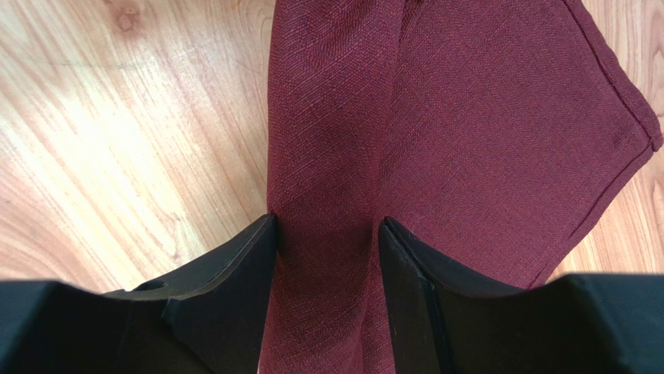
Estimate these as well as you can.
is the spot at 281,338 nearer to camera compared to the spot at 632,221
Yes.
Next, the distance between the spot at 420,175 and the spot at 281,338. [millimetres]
104 millimeters.
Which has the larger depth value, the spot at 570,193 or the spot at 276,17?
The spot at 570,193.
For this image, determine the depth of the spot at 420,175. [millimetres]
174 millimeters.
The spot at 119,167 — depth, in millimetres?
139 millimeters.
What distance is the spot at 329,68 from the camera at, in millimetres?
128 millimeters.
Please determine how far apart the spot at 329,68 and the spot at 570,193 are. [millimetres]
173 millimeters.
